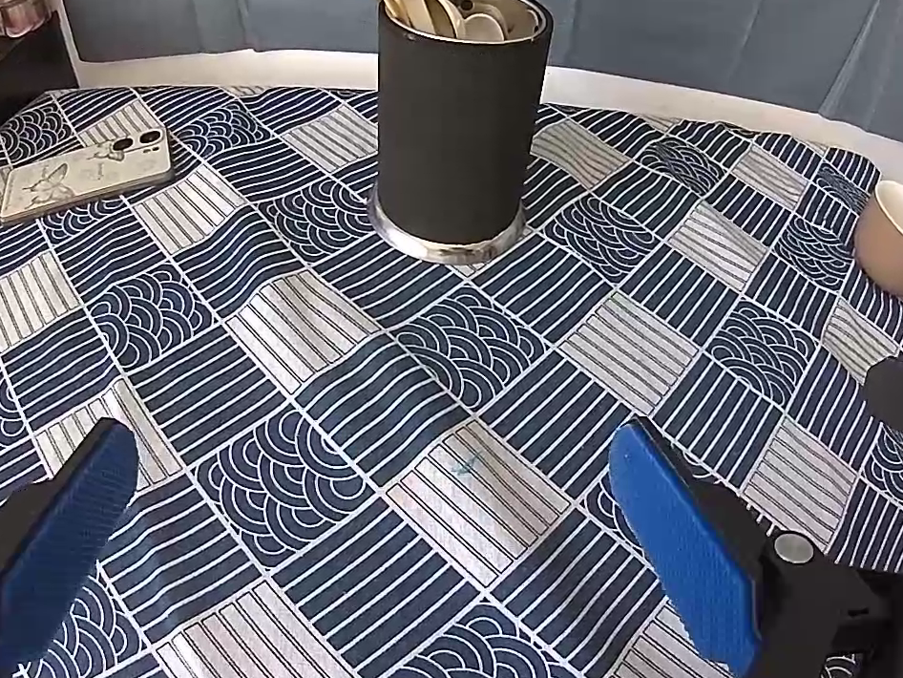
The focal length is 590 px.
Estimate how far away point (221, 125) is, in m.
0.518
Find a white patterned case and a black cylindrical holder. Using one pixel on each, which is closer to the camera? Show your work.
White patterned case: pixel (120, 163), depth ~ 47.7 cm
Black cylindrical holder: pixel (454, 103), depth ~ 32.6 cm
Depths: 32.6 < 47.7
Closer to the camera: black cylindrical holder
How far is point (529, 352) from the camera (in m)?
0.353
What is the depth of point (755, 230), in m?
0.428
